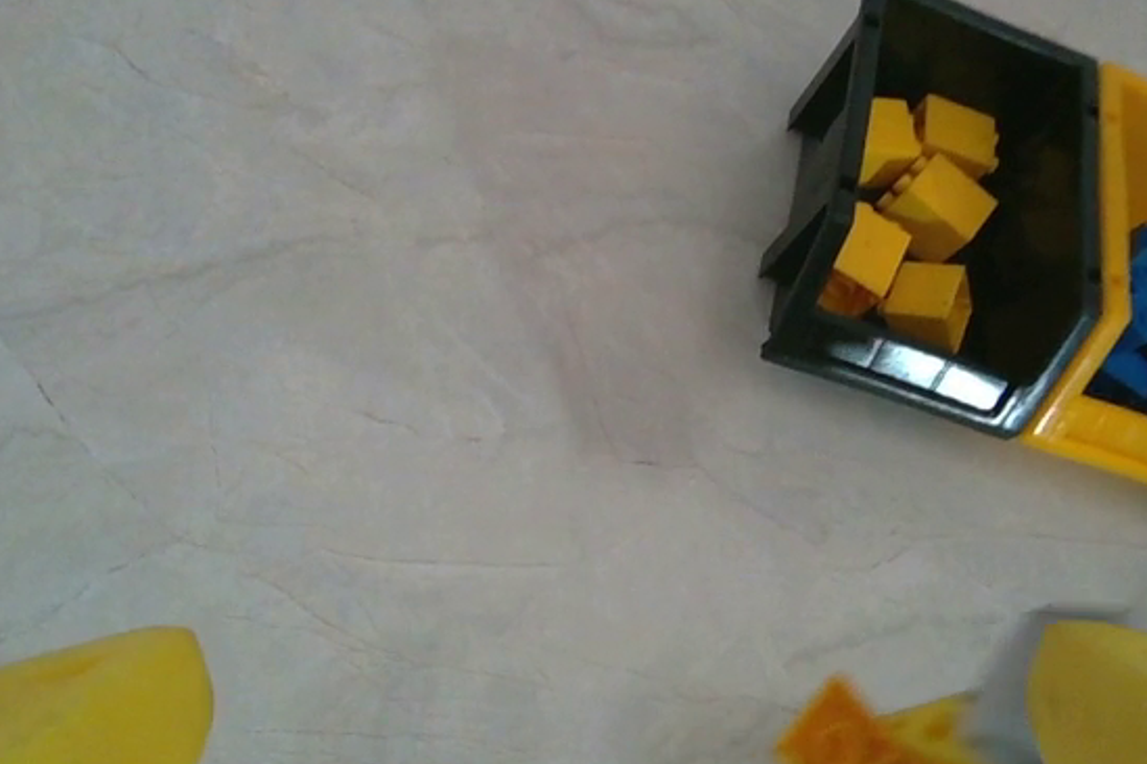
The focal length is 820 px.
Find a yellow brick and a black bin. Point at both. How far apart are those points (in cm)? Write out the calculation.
Yellow brick: at (926, 305), depth ≈ 36.8 cm
Black bin: at (911, 44), depth ≈ 38.7 cm
Offset in the image plane ≈ 12.5 cm
Depth offset = 38.7 − 36.8 = 1.9 cm
Distance = √(offset in the image plane² + depth offset²) = √(12.5² + 1.9²) = 12.6 cm
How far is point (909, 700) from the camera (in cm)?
33.1
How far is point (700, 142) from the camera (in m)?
0.408
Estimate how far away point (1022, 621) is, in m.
0.356
